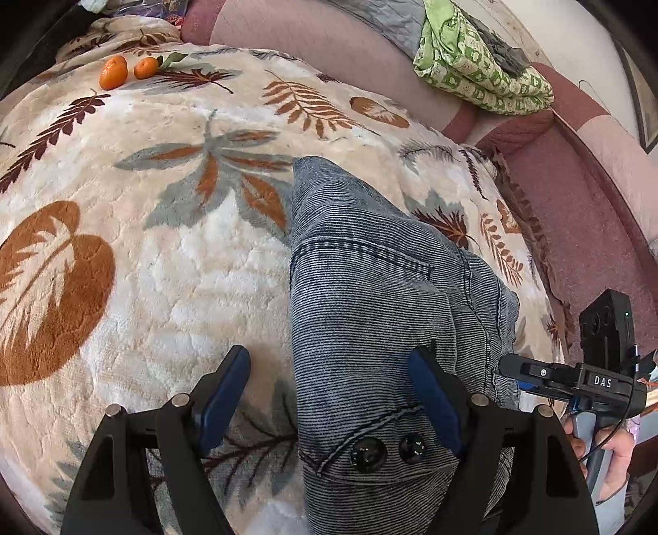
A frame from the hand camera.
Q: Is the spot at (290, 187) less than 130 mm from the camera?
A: No
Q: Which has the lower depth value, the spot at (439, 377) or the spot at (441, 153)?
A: The spot at (439, 377)
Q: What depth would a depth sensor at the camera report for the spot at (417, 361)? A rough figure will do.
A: About 96 mm
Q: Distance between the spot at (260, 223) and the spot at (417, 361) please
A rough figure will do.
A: About 126 mm
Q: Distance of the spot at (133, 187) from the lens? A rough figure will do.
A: About 123 mm
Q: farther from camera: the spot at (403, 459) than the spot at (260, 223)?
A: No
